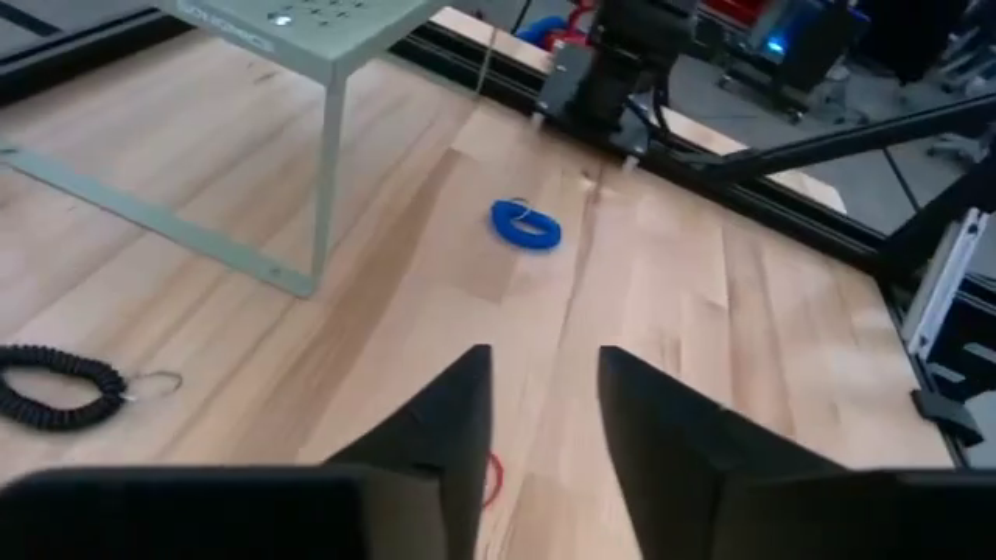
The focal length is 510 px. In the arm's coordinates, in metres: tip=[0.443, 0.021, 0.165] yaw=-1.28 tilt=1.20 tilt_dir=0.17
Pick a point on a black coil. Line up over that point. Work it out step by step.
Black coil: pixel (50, 419)
Spot straight below the gripper: below the image
Gap right in the image ~ -0.165 m
Gap up in the image ~ 0.049 m
Image right, in the arm's axes = (cos(yaw), sin(yaw)) = (cos(-1.28), sin(-1.28)) = (0.287, -0.958)
Image up, in the arm's axes = (-sin(yaw), cos(yaw)) = (0.958, 0.287)
Move = gap right * image right + gap up * image up = -0.165 * (0.287, -0.958) + 0.049 * (0.958, 0.287) = (0.000, 0.172) m
New position = tip + move = (0.443, 0.021) + (0.000, 0.172) = (0.443, 0.193) m
Length of the move = sqrt(0.000**2 + 0.172**2) = 0.172 m
Lined up before the move (within 0.02 m)? 0.172 >= 0.02, so no
